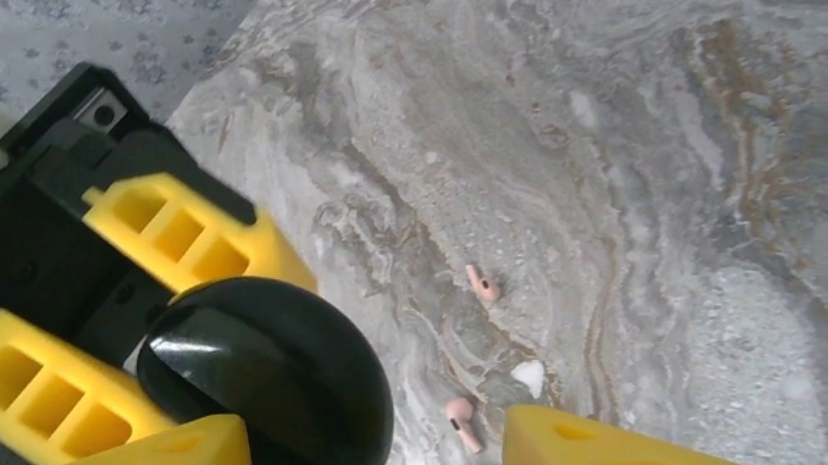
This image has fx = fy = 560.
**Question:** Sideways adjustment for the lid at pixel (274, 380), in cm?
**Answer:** 1.7 left

